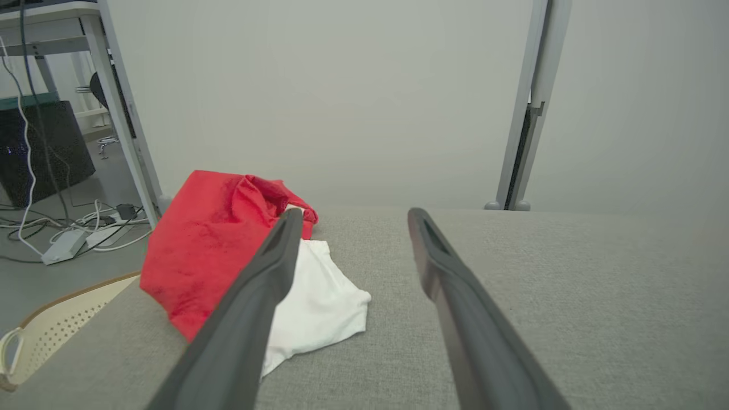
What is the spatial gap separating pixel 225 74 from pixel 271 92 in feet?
0.44

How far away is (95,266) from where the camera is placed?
3.220 feet

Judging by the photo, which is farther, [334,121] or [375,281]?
[334,121]

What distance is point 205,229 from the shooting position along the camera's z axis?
0.887 ft

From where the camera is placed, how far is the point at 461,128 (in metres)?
0.72

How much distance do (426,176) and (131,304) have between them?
0.69 meters

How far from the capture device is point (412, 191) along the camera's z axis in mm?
819

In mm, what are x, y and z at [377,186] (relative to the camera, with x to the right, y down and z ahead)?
(37, -93, 827)

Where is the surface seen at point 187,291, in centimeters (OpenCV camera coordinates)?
(-15.0, 6.2, 23.2)

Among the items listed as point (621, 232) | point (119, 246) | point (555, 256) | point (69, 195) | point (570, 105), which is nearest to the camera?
point (555, 256)

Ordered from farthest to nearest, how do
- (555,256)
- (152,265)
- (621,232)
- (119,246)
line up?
(119,246) → (621,232) → (555,256) → (152,265)

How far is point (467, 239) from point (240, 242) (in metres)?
0.29

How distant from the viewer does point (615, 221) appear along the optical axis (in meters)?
0.44

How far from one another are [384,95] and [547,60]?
1.270ft

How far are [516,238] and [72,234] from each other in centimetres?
162.7

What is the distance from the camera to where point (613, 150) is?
0.71m

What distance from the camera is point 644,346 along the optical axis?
231mm

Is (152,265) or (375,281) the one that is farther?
(375,281)

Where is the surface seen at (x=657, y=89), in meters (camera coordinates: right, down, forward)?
(0.694, -0.307, 0.627)

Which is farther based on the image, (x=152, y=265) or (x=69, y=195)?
(x=69, y=195)

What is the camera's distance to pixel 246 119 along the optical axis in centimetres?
78.9

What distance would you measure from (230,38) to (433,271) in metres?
0.86

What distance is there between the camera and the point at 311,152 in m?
0.81
